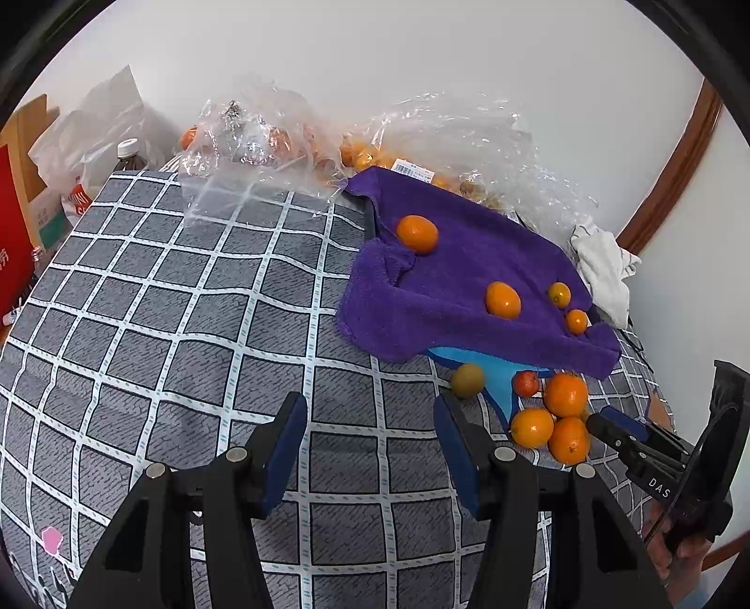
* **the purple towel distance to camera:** 0.18 meters
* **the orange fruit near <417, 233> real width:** 0.04 meters
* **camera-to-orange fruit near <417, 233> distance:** 0.25 meters
